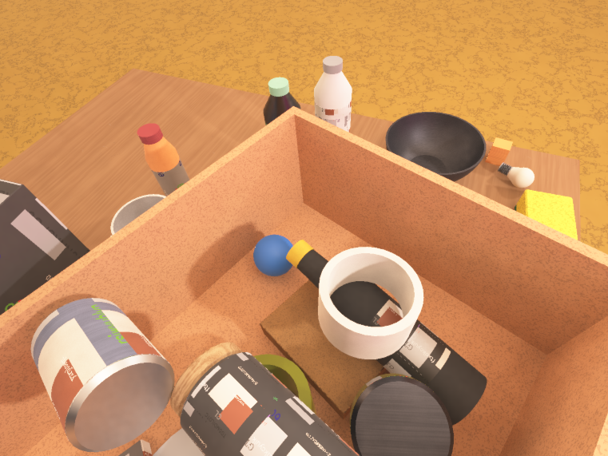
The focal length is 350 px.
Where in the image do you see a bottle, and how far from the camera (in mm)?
[417, 350], 333 mm

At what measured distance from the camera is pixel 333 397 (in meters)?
0.360

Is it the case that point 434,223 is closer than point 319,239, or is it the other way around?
point 434,223

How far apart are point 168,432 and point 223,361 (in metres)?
0.177

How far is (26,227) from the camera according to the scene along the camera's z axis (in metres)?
0.329

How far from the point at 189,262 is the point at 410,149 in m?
0.417

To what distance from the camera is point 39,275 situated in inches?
13.81

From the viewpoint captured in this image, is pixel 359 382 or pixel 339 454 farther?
pixel 359 382

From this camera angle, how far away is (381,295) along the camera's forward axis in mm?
361

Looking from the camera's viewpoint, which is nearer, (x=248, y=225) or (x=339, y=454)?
(x=339, y=454)

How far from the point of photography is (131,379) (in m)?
0.247

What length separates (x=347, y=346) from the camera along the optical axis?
0.306 meters

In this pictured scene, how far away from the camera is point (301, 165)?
19.64 inches

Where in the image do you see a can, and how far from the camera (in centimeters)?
(400, 424), 29.2 centimeters

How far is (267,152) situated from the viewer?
433 mm

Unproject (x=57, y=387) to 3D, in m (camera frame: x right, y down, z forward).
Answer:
(-0.170, 0.110, 0.243)

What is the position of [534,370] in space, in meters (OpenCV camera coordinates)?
(0.260, 0.161, 0.393)

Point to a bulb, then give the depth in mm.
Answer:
(518, 175), 541 mm

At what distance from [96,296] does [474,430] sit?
0.407 meters

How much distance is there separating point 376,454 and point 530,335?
0.238 metres

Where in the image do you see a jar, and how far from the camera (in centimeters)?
(252, 416), 24.7 centimeters
